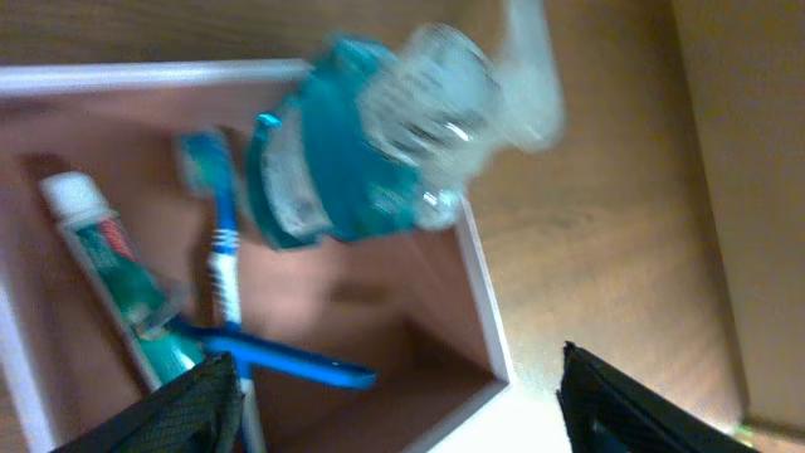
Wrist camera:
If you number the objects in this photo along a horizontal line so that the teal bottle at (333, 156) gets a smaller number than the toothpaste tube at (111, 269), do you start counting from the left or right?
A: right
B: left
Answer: A
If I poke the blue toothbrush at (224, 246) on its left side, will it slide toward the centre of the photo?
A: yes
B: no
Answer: A
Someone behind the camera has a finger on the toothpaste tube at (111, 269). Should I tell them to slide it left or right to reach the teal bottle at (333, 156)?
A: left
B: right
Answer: B
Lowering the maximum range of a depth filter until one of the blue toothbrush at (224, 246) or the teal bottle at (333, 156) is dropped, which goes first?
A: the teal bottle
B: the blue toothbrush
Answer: B
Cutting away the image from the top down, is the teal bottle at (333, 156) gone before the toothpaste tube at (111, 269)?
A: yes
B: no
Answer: A
